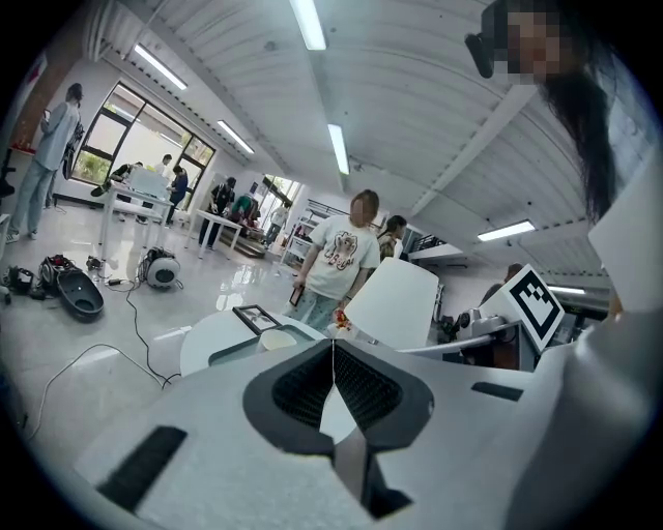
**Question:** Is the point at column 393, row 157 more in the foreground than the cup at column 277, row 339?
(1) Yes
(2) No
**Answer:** (2) No

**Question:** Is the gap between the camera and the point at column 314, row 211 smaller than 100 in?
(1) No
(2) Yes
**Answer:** (1) No

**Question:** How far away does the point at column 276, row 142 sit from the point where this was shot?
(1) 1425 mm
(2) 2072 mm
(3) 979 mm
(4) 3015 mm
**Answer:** (4) 3015 mm

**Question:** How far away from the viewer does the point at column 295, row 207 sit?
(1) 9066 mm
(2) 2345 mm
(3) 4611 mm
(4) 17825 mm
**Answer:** (3) 4611 mm

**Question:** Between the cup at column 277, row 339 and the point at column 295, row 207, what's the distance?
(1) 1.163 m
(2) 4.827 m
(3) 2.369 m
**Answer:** (2) 4.827 m

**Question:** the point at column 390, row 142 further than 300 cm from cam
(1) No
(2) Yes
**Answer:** (1) No

